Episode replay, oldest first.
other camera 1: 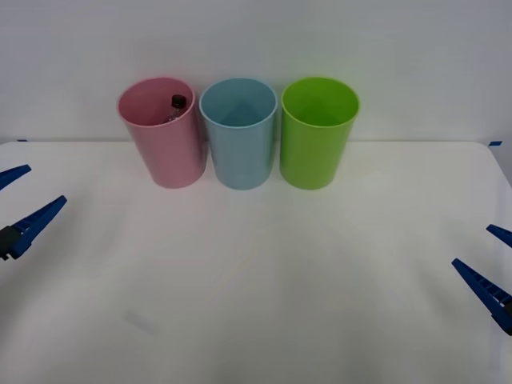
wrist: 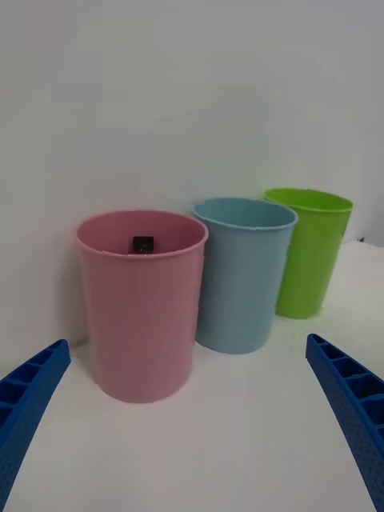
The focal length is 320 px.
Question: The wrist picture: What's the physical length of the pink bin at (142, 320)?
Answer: 26.7 centimetres

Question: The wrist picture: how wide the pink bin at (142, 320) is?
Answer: 14.0 centimetres

